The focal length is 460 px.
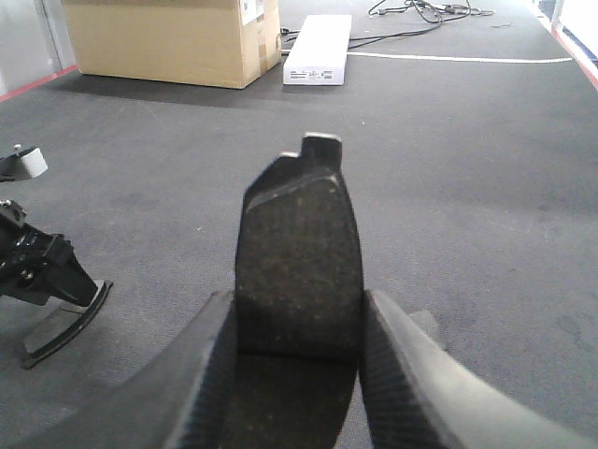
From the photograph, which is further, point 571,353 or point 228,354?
point 571,353

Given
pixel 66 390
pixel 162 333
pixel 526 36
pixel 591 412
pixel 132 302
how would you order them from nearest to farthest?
pixel 591 412, pixel 66 390, pixel 162 333, pixel 132 302, pixel 526 36

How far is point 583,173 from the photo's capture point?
27.21 inches

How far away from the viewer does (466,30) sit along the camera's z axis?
1.493 metres

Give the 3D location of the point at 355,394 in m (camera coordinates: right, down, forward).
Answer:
(0.048, 0.153, 0.383)

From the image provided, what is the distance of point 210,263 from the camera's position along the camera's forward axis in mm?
536

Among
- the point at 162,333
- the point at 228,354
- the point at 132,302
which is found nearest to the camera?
the point at 228,354

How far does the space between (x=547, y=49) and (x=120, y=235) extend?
1231mm

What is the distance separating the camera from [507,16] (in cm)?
165.3

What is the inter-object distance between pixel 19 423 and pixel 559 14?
1785 millimetres

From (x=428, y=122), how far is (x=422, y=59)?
436 millimetres

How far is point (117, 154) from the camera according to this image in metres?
0.790

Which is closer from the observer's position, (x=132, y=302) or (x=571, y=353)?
(x=571, y=353)

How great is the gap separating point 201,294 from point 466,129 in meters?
0.590

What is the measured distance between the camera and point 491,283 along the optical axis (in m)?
0.494

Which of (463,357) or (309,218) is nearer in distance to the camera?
(309,218)

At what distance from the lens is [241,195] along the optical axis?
2.157 feet

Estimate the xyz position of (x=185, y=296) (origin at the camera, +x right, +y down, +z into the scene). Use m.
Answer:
(-0.119, 0.092, 0.491)

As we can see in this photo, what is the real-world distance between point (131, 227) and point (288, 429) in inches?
20.77

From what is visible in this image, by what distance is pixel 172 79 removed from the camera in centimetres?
110.5

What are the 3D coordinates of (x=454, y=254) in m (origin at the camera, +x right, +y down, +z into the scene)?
(0.182, 0.053, 0.537)

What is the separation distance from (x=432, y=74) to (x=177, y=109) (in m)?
0.613

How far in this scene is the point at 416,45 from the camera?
1358mm
